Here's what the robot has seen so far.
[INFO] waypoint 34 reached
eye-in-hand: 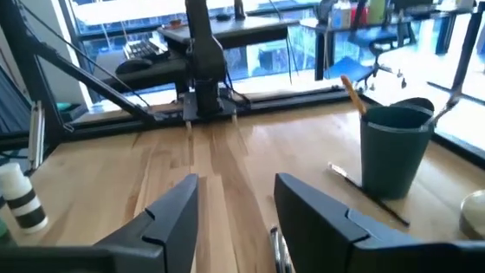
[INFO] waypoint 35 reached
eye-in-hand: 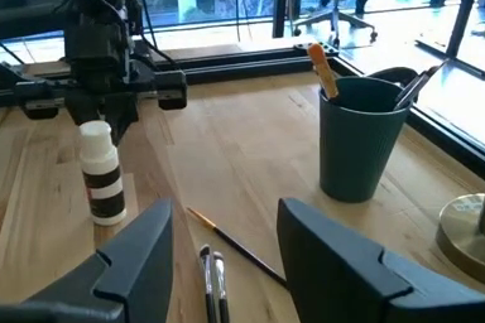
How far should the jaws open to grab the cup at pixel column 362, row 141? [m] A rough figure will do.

0.07m.

